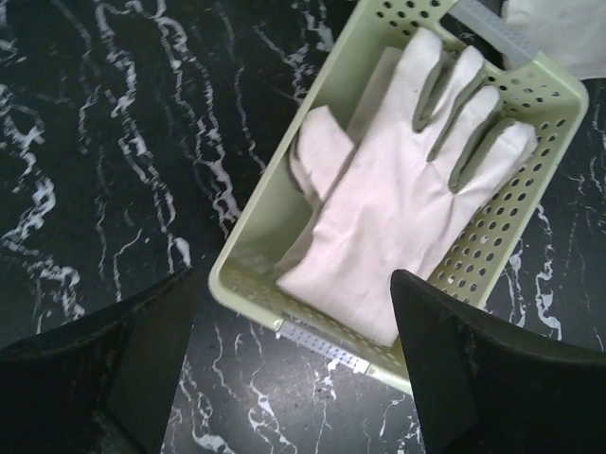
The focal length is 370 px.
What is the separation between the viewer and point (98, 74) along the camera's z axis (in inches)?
12.55

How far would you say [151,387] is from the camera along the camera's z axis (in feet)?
0.340

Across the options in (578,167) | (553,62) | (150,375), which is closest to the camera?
(150,375)

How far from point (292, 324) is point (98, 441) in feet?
0.669

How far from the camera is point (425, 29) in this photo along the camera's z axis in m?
0.305

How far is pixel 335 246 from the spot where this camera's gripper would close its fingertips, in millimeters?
171

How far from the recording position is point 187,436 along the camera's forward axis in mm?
354

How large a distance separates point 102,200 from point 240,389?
8.62 inches

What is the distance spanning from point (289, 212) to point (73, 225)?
19.2 centimetres

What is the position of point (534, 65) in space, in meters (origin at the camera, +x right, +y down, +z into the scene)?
(0.196, -0.135, 0.301)

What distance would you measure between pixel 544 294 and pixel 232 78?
1.329 feet

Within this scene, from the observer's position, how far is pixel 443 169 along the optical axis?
0.333 metres

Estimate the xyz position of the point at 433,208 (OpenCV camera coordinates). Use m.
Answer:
(0.125, -0.020, 0.337)

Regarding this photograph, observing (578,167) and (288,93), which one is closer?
(288,93)

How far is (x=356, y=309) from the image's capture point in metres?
0.326

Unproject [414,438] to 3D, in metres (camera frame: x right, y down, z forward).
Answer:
(0.128, 0.225, 0.397)

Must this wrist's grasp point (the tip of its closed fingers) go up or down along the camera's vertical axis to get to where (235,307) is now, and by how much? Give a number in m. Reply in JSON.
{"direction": "down", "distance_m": 0.038}

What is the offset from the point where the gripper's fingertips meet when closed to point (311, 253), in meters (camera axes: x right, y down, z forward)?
(0.013, 0.000, 0.157)

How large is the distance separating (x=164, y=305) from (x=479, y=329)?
8.7cm

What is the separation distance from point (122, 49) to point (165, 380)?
31.2 centimetres

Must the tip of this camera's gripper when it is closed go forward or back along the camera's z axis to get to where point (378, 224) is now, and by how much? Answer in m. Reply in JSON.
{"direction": "forward", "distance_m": 0.180}

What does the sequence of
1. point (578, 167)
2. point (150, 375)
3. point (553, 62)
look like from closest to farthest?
1. point (150, 375)
2. point (553, 62)
3. point (578, 167)

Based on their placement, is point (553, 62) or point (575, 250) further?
point (575, 250)

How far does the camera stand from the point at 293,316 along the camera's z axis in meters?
0.297

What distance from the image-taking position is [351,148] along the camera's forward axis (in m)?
0.301

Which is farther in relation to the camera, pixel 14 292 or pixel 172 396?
pixel 14 292

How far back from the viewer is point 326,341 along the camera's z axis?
283mm
